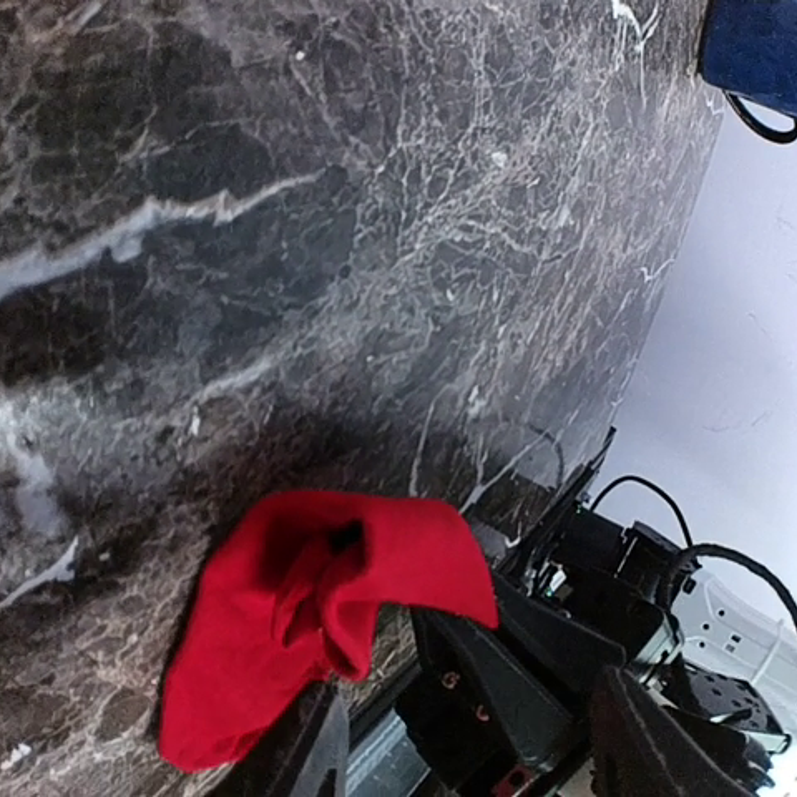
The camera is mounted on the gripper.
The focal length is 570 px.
- lateral gap to the red fabric sock at pixel [289, 601]: left 0.04 metres
